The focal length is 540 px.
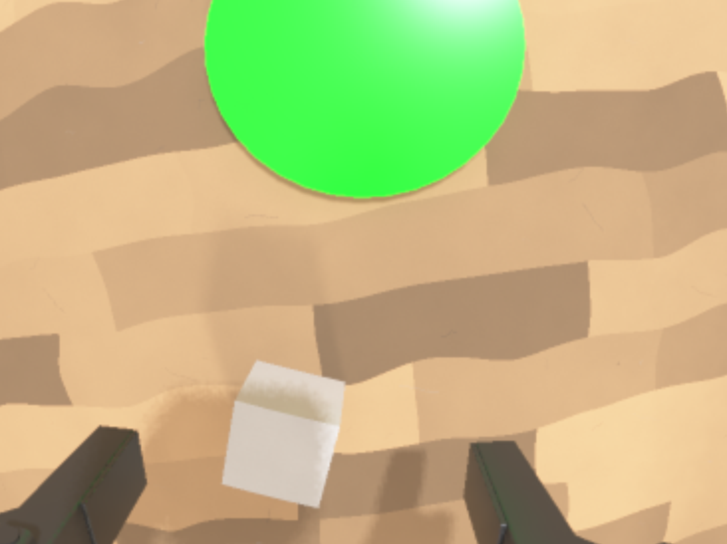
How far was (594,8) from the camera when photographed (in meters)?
0.137

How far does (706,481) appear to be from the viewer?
173 mm

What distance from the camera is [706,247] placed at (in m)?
0.152

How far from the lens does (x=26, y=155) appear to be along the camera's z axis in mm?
150

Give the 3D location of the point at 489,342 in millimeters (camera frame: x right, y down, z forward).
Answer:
(38, 22, 161)

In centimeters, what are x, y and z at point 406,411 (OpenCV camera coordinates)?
(1.3, 4.4, 16.6)

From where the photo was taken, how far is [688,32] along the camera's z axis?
0.137 metres

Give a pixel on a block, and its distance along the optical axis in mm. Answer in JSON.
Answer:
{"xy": [283, 433], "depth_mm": 138}

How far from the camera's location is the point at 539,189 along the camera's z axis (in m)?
0.150

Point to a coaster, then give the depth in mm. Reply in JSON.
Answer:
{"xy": [364, 44], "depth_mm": 138}

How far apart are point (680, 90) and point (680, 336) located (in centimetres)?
8.1

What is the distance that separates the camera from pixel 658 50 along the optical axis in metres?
0.139

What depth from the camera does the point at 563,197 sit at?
15.0 centimetres
